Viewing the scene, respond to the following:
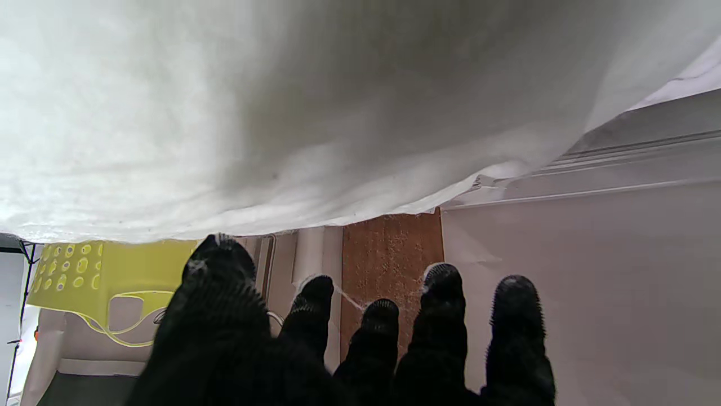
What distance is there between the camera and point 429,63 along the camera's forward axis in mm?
76

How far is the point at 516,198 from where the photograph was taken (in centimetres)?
40.4

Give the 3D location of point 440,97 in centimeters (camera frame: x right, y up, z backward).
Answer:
(2.5, 3.4, -8.8)

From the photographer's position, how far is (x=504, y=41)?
73 mm

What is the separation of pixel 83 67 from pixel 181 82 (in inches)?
0.69

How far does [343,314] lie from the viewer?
0.459m

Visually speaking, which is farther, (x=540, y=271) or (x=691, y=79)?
(x=540, y=271)

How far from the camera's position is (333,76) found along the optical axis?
7.4 centimetres

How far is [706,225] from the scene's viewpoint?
1.056 ft

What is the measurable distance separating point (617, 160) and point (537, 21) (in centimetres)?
41.1

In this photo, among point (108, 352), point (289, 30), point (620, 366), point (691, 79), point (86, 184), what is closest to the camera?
point (289, 30)

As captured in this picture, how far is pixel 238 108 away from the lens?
77mm

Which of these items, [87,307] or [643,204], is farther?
[643,204]

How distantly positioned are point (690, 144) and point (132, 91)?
20.40 inches

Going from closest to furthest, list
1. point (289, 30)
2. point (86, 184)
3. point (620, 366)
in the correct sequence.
point (289, 30) < point (86, 184) < point (620, 366)

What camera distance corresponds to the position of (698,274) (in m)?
0.313

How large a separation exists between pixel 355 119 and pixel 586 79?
0.069 m

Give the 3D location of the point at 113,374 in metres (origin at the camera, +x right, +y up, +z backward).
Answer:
(-0.545, -0.361, -0.689)

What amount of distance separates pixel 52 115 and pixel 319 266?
444 millimetres

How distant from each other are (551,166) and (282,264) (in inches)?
17.20

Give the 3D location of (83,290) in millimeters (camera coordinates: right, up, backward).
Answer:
(-251, -70, -282)

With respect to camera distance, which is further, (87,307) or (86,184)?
(87,307)

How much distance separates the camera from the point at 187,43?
0.061 meters
